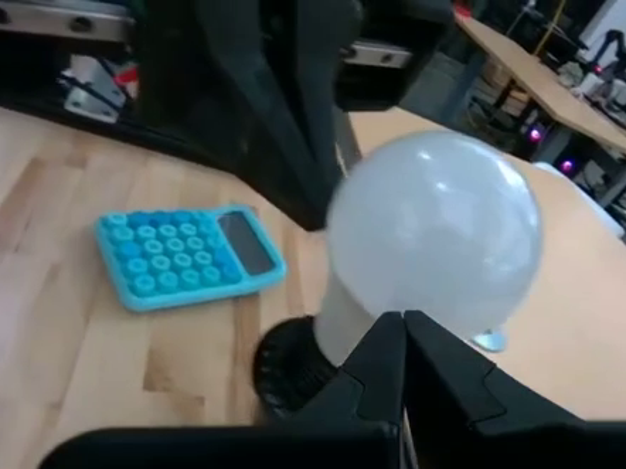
- How long is the blue calculator physically?
- 15.9 cm
- What's the range from the camera to the lightbulb at pixel (x=432, y=217)?
- 11.1 cm
